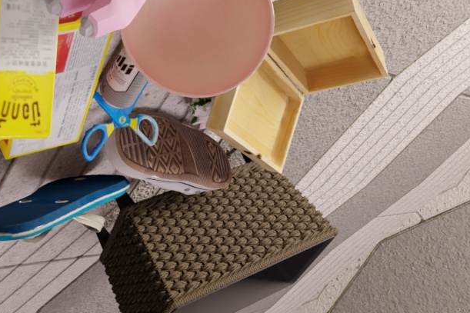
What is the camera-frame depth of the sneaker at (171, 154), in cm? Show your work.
Edges: (110, 134), (231, 174)
Real span parallel to the image plane ≈ 17.5 cm
Apparent span = √((231 − 110)² + (174 − 134)²) = 127 px
Focal length ≈ 710 px
Distance = focal length × real span / apparent span = 710 × 17.5 / 127 = 97.8 cm
